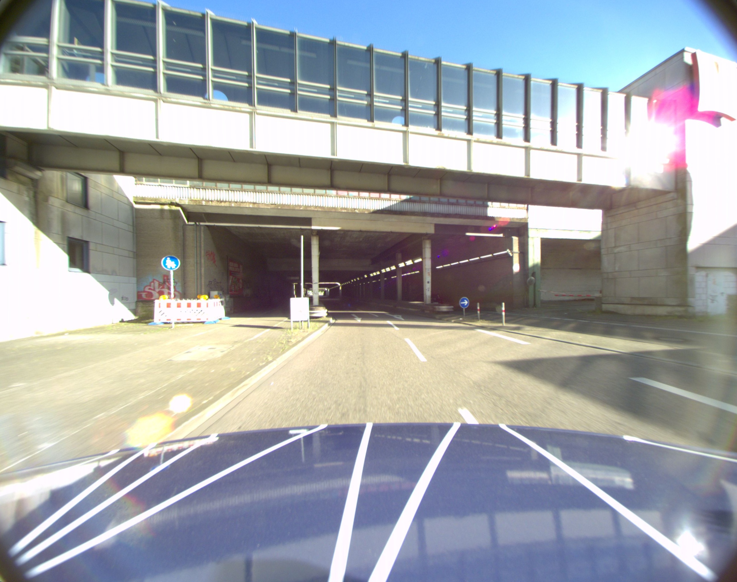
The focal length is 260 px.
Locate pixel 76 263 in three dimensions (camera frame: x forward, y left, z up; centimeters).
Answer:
(1161, 1318, 137)

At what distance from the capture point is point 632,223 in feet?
41.4

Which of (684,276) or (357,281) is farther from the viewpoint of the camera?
(357,281)

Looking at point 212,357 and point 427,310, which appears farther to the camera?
point 427,310

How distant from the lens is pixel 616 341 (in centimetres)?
792

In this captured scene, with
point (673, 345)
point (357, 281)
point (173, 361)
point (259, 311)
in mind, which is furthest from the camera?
point (357, 281)

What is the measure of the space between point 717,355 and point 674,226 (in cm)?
820

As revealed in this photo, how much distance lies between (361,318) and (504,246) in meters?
12.0

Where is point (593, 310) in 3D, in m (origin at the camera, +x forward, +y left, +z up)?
(16.57, -14.29, -1.07)

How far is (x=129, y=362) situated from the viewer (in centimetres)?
590

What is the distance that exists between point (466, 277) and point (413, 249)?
667 cm

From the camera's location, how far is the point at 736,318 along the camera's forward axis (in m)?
9.60

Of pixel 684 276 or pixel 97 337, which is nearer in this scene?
pixel 97 337

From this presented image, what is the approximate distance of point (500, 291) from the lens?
19694 mm

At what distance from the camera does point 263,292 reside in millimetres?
30376

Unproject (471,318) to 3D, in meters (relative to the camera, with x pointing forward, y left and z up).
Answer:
(15.43, -6.06, -1.47)

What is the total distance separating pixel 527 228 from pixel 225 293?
21.5 metres

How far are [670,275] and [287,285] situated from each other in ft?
180

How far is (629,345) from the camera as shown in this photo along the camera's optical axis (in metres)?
7.22

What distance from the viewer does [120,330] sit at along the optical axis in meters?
10.4

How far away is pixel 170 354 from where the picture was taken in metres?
6.62

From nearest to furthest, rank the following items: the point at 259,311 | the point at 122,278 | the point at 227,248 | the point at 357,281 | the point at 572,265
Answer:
the point at 122,278
the point at 227,248
the point at 259,311
the point at 572,265
the point at 357,281

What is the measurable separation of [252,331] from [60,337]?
20.4 ft
